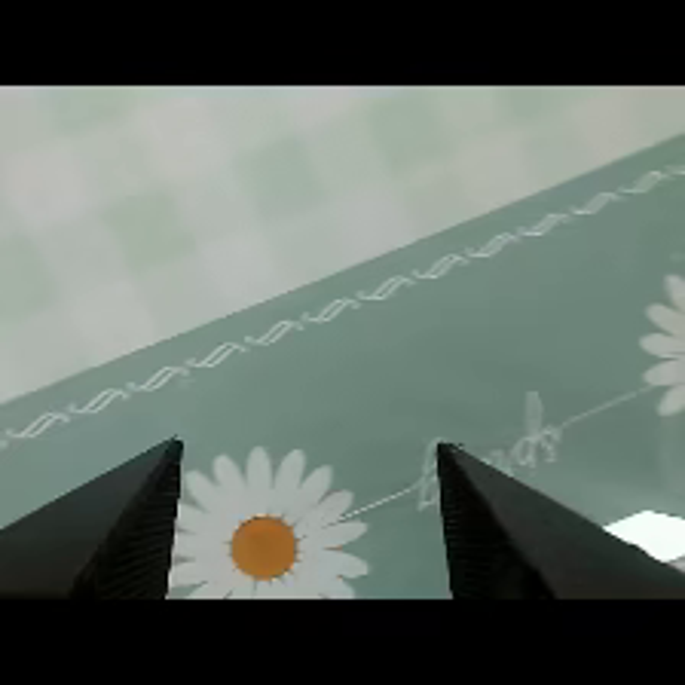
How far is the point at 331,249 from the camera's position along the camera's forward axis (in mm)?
413

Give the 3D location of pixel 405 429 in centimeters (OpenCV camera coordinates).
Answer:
(5.0, 4.4, 43.0)

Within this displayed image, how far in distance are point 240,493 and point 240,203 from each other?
162 mm

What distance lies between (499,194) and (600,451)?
0.171 metres

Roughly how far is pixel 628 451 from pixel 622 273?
0.363 feet

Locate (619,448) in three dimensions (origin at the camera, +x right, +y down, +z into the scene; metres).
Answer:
(0.187, 0.058, 0.458)

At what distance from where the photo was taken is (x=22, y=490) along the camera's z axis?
15.48 inches

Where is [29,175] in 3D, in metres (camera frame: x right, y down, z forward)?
(-0.149, -0.092, 0.377)

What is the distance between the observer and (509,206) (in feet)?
1.423

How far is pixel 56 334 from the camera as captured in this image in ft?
1.273

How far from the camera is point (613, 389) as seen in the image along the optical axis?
45.4 cm

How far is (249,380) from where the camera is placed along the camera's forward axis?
41.0 centimetres

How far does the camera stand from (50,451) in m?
0.394

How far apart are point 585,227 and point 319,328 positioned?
6.88 inches

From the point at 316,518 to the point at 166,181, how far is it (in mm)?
206

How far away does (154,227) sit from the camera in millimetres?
392

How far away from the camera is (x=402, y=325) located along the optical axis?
42.5 cm

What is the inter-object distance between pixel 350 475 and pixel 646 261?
0.226m
